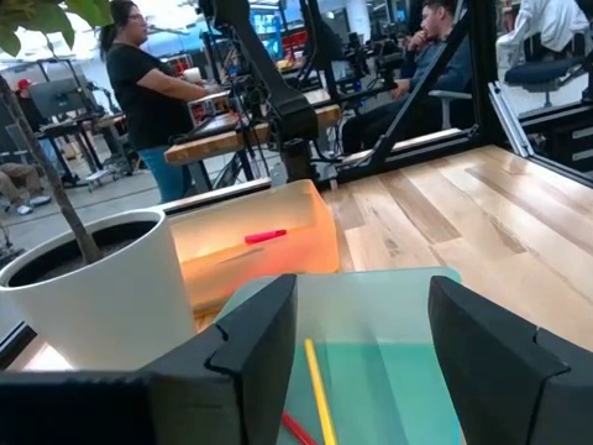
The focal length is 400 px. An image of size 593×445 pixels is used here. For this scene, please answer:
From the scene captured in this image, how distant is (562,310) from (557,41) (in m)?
3.70

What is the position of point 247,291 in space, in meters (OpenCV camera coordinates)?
(-0.042, 0.060, 0.357)

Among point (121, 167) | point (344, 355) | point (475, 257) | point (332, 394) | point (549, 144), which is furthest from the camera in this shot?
point (121, 167)

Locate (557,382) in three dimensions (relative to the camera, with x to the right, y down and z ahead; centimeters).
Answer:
(3.8, 2.3, 5.4)

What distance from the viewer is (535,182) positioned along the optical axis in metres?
0.52

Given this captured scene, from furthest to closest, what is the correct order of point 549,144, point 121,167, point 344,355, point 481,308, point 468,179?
1. point 121,167
2. point 549,144
3. point 468,179
4. point 344,355
5. point 481,308

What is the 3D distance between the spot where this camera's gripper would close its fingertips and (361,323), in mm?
240

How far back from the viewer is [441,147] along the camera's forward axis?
2.373 feet

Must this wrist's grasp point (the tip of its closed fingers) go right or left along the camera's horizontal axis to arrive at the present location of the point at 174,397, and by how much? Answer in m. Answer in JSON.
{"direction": "left", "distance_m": 0.032}

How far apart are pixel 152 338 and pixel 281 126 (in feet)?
1.50

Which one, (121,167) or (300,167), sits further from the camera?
(121,167)

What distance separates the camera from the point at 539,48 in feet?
10.59

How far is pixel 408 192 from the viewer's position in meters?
0.62

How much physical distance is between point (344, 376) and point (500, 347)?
0.875 ft

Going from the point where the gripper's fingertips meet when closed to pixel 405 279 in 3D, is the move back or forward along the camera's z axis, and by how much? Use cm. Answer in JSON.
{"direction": "forward", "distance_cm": 19.7}

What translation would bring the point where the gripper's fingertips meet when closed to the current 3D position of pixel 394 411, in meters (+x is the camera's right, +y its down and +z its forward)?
(0.048, 0.111, 0.163)

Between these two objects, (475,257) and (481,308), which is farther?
(475,257)

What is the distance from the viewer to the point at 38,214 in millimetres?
4982

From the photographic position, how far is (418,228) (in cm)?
50.3

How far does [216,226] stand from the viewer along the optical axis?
0.61 m

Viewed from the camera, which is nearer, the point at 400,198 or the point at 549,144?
the point at 400,198

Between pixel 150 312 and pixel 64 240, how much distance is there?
12.7 cm

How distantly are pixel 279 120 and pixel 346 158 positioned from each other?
158mm

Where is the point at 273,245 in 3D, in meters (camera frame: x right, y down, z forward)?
(-0.024, 0.025, 0.446)

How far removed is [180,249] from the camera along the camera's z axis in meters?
0.62

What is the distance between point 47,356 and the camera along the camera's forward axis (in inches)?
18.33

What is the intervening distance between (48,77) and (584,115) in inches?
222.14
